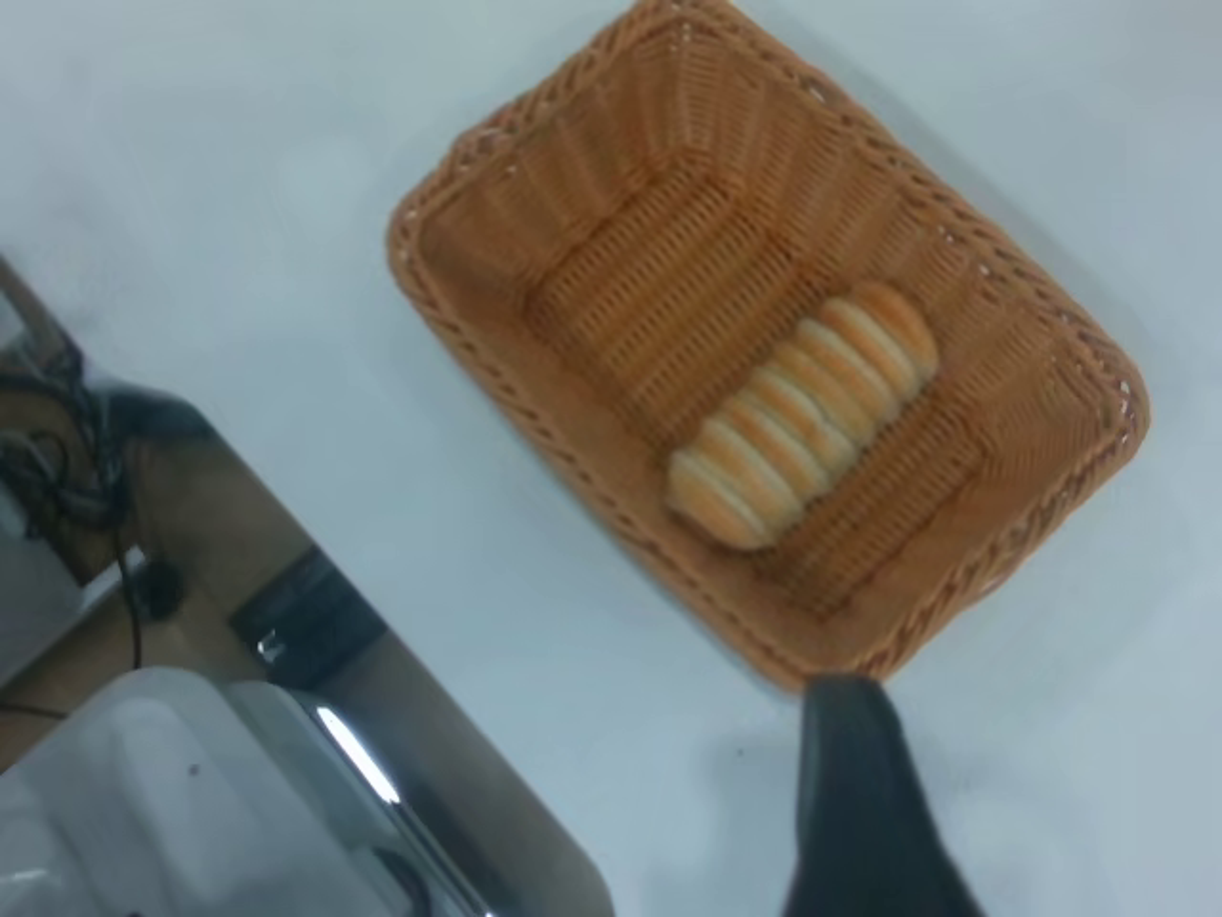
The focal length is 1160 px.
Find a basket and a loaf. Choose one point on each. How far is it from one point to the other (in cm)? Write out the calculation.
Basket: pixel (571, 165), depth ≈ 56.6 cm
Loaf: pixel (804, 442), depth ≈ 51.7 cm
Offset in the image plane ≈ 17.2 cm
Depth offset = 56.6 - 51.7 = 4.9 cm
Total distance = sqrt(offset in the image plane^2 + depth offset^2) = sqrt(17.2^2 + 4.9^2) = 17.9 cm
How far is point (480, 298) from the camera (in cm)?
56.4
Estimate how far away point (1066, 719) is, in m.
0.53
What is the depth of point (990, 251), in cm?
49.8
